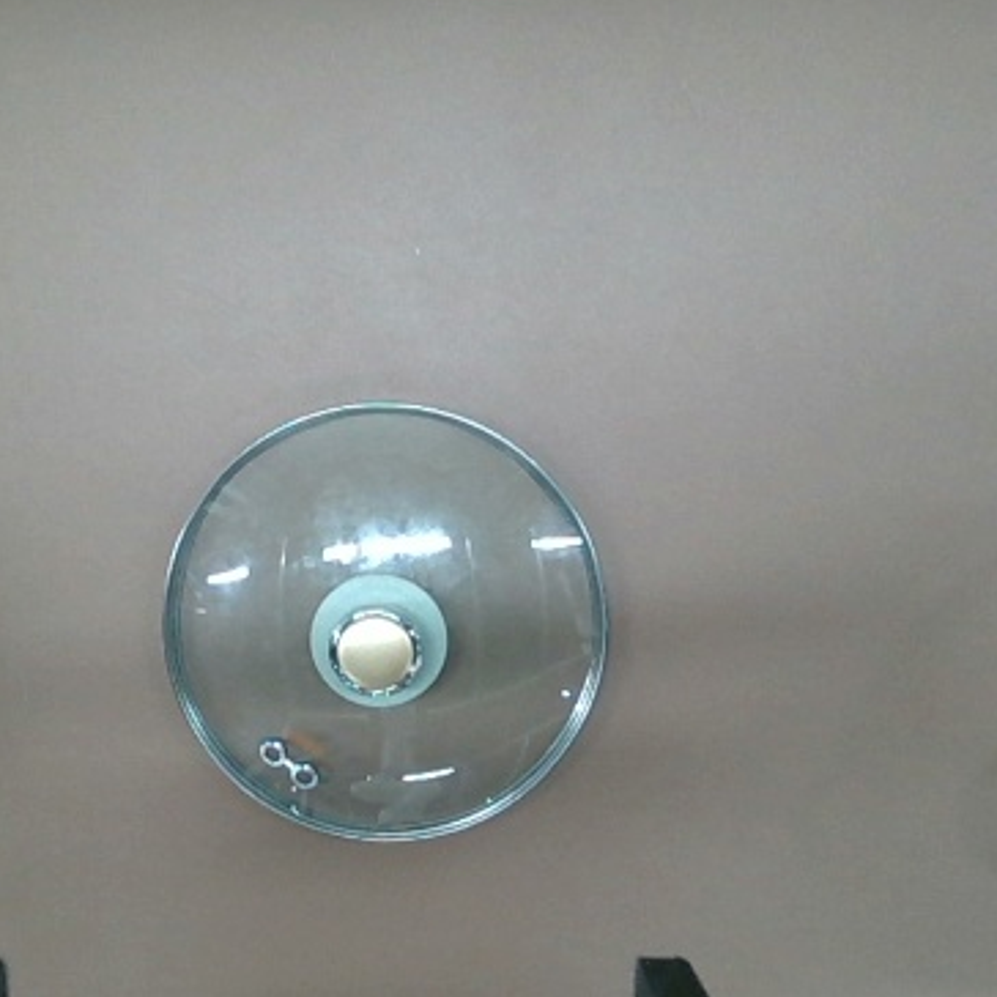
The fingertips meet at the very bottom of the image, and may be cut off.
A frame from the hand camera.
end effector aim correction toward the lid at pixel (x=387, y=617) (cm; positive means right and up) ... [1, 1]
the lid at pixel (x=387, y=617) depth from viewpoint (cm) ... 55
